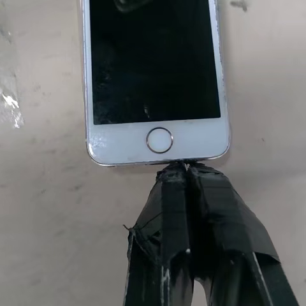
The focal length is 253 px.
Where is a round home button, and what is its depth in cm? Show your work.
Position in the image: (160, 141)
Edges: (146, 140), (173, 140)
Size in the image = 173 − 146 = 27 px
Real size ≈ 1.0 cm
Distance from the camera = focal length × real size ÷ size in the image = 253 × 1.0 ÷ 27 = 9.4 cm
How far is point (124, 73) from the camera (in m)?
0.10
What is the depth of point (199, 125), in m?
0.10
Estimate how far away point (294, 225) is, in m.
0.11
